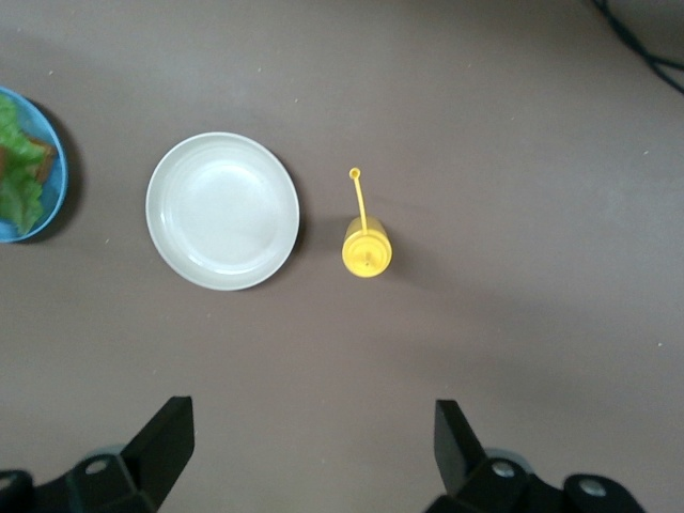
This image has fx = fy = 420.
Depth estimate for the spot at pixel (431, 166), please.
about 51.7cm
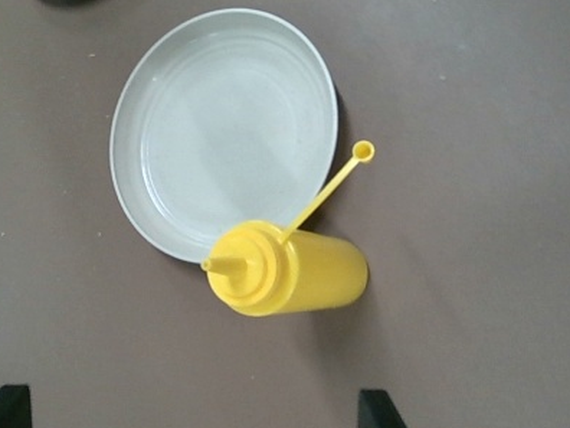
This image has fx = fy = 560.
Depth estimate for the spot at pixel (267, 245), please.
about 26.1cm
